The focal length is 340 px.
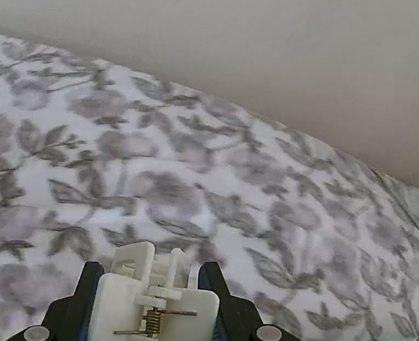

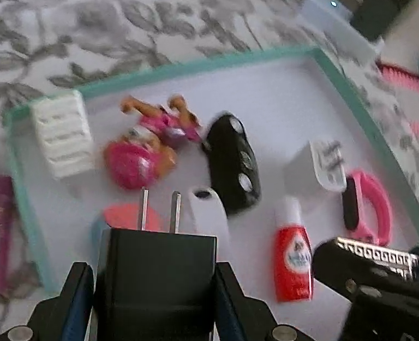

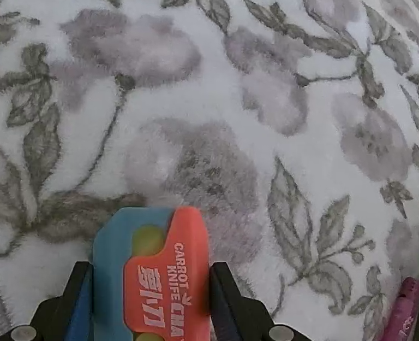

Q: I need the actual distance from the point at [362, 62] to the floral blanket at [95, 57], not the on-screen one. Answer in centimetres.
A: 18.0
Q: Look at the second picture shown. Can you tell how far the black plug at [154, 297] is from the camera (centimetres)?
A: 9.6
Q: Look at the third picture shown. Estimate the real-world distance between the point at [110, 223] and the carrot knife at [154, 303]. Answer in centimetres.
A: 3.2
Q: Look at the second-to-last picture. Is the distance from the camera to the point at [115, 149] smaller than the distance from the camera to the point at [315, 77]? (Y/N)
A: Y
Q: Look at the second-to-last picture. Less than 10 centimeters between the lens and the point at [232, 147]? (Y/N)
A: N
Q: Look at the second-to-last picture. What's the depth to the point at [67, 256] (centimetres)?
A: 19.0
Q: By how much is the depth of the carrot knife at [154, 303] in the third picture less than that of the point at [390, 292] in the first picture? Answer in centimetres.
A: 25.9
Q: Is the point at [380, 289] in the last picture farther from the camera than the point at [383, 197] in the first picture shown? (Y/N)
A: N
